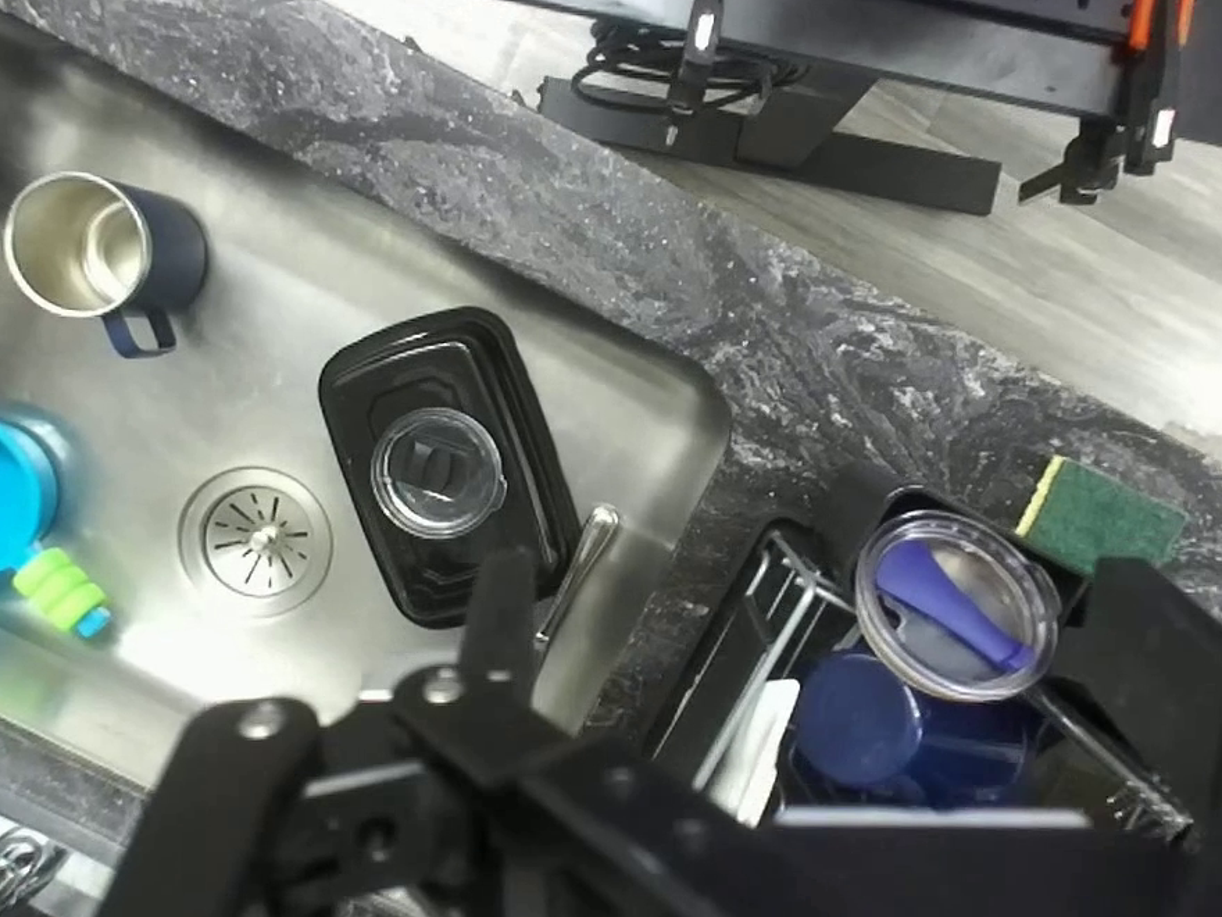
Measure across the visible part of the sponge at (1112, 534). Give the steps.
Physical size ~ 8.9 cm
Edge pixels: (1025, 491), (1166, 561)
Size in pixels = sqrt((1166 - 1025)**2 + (561 - 491)**2) = 157 px
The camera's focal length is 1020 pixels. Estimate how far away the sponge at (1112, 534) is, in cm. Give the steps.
Depth = focal length * physical size / size in pixels = 1020 * 8.9 / 157 = 57.8 cm
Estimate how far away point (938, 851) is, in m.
0.092
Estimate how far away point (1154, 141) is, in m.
0.566
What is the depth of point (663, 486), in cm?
74.7
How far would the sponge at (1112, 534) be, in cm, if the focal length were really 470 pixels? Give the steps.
Depth = focal length * physical size / size in pixels = 470 * 8.9 / 157 = 26.6 cm
